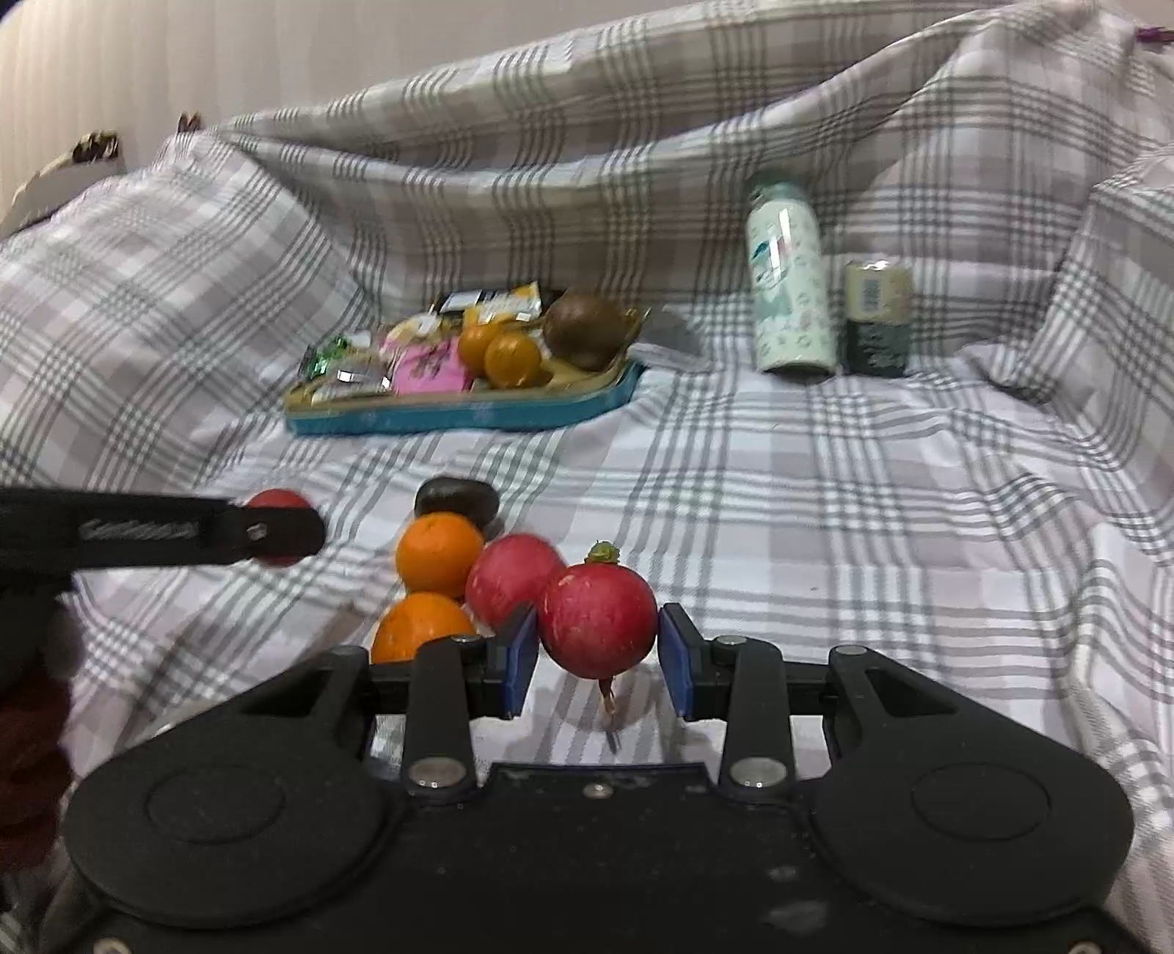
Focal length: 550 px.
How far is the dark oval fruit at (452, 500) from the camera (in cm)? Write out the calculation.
Actual size ≈ 4.1 cm
Opposite edges: (417, 491), (498, 512)
Size in pixels = √((498 - 417)² + (512 - 491)²) = 84 px
Distance = focal length × actual size / size in pixels = 550 × 4.1 / 84 = 26.8 cm
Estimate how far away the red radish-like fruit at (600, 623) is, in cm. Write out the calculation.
Actual size ≈ 2.9 cm
Opposite edges: (561, 667), (643, 578)
Size in pixels = √((643 - 561)² + (667 - 578)²) = 121 px
Distance = focal length × actual size / size in pixels = 550 × 2.9 / 121 = 13.2 cm
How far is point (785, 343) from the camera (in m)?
0.384
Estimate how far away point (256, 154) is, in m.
0.475
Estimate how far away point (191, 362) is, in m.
0.382
